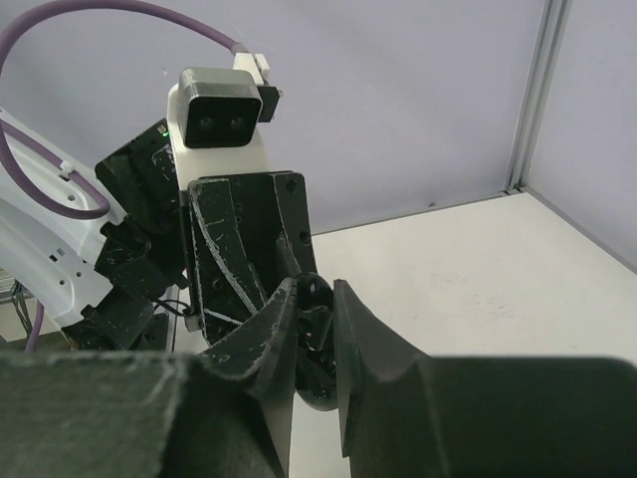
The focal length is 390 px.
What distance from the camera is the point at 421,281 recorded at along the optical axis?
0.62 m

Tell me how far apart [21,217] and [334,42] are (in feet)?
1.65

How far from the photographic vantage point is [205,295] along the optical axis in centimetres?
22.3

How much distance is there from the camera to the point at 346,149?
29.27 inches

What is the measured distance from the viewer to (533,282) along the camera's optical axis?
23.32 inches

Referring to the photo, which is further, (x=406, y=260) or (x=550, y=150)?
(x=550, y=150)

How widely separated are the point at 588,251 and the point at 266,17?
0.64m

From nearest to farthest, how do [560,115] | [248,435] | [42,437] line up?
1. [42,437]
2. [248,435]
3. [560,115]

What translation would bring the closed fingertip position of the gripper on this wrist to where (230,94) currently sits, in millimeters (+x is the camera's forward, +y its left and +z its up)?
(55, 46, 96)

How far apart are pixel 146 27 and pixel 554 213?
0.76 m

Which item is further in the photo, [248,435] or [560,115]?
[560,115]

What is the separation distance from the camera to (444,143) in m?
0.78

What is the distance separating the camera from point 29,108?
58.1cm

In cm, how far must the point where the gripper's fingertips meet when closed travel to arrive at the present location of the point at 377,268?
51.2

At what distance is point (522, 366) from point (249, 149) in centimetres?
22.9

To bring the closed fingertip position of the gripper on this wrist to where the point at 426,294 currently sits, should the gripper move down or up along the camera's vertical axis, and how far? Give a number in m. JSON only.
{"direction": "down", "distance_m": 0.063}

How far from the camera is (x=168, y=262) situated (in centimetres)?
33.0

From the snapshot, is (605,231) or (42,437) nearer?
(42,437)

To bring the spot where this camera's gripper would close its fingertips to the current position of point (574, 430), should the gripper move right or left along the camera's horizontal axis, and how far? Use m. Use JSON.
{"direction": "right", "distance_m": 0.022}

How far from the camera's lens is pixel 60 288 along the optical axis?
0.40 metres

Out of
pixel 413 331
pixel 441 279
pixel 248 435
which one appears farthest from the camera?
pixel 441 279

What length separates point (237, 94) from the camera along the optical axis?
20.7cm

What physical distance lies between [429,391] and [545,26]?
836mm

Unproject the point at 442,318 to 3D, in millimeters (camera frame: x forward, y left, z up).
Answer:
(554, -175, -109)

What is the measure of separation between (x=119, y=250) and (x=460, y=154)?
69.0 centimetres

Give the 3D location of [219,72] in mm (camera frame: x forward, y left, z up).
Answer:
(210, 55, 93)

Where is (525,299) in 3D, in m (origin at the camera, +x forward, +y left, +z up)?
(0.567, -0.302, -0.085)
